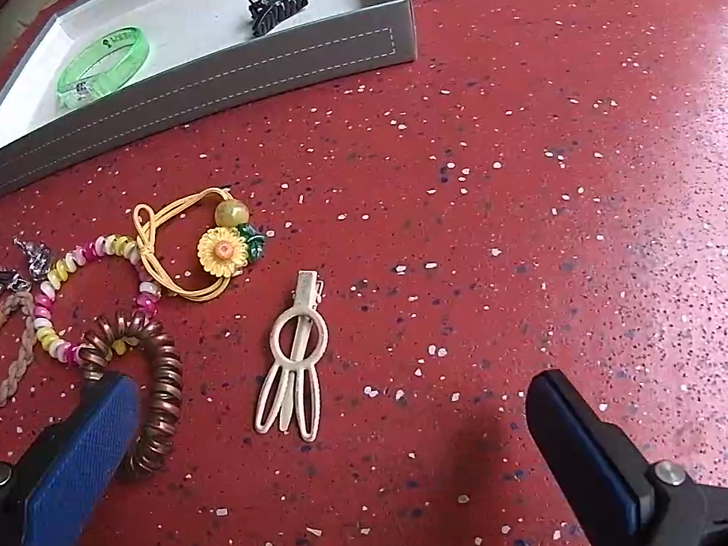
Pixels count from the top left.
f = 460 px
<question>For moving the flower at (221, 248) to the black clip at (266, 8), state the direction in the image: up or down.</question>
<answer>up</answer>
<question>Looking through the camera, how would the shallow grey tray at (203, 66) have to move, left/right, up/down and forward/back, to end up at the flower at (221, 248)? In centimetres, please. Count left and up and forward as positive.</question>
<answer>[-2.0, -8.6, -3.7]</answer>
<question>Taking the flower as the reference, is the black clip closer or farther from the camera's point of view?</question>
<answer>farther</answer>
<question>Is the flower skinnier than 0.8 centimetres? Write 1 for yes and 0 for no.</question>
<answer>0</answer>
